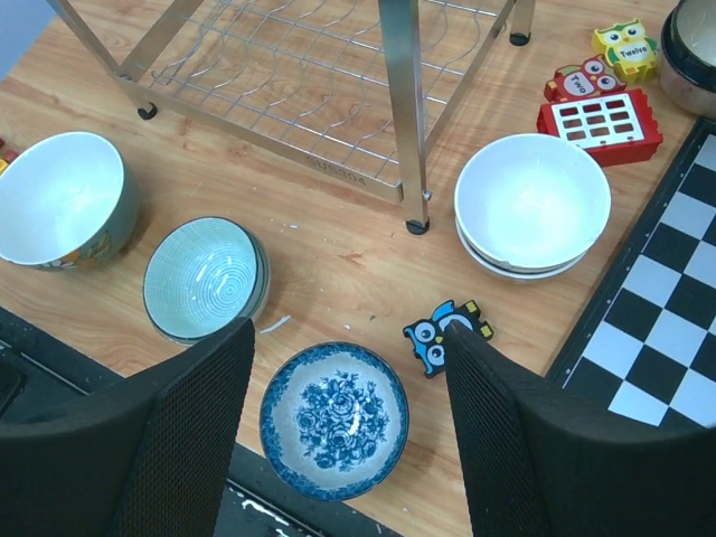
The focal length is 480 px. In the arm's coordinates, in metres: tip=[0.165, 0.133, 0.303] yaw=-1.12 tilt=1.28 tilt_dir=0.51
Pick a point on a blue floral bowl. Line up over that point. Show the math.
Blue floral bowl: at (336, 413)
Going straight down, the gripper lands at: (419, 422)
Offset right in the image ≈ -0.072 m
Offset up in the image ≈ 0.008 m
Image right, in the arm's axes = (cos(yaw), sin(yaw)) = (cos(-1.12), sin(-1.12)) = (0.436, -0.900)
Image up, in the arm's axes = (-sin(yaw), cos(yaw)) = (0.900, 0.436)
Move = offset right · image right + offset up · image up = -0.072 · (0.436, -0.900) + 0.008 · (0.900, 0.436) = (-0.024, 0.068) m
Target = tip + move = (0.165, 0.133) + (-0.024, 0.068) = (0.141, 0.201) m
Distance to move = √((-0.024)² + 0.068²) = 0.072 m
Lined up to begin with (within 0.02 m)? 0.072 ≥ 0.02, so no
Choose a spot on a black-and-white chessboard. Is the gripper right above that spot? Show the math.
Black-and-white chessboard: at (704, 344)
Going straight down, the gripper lands at: (419, 422)
Offset right in the image ≈ 0.231 m
Offset up in the image ≈ 0.055 m
Image right, in the arm's axes = (cos(yaw), sin(yaw)) = (cos(-1.12), sin(-1.12)) = (0.436, -0.900)
Image up, in the arm's axes = (-sin(yaw), cos(yaw)) = (0.900, 0.436)
Move = offset right · image right + offset up · image up = 0.231 · (0.436, -0.900) + 0.055 · (0.900, 0.436) = (0.150, -0.184) m
Target = tip + move = (0.165, 0.133) + (0.150, -0.184) = (0.315, -0.051) m
Distance to move = √(0.150² + (-0.184)²) = 0.237 m
Lined up (within 0.02 m)? 0.237 ≥ 0.02, so no
